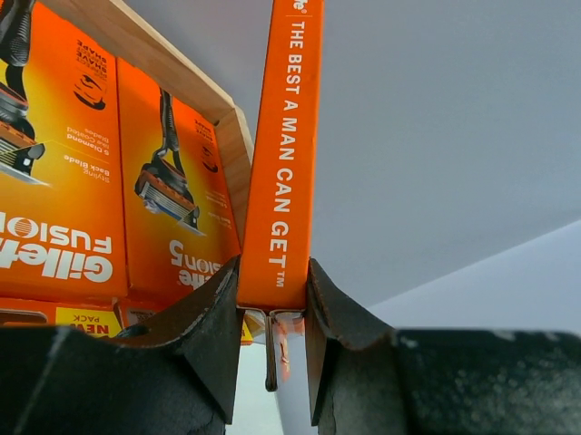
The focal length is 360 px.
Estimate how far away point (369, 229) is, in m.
0.608
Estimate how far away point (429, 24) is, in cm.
32.1
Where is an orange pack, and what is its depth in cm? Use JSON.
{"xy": [277, 231], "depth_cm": 12.8}
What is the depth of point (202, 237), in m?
0.232
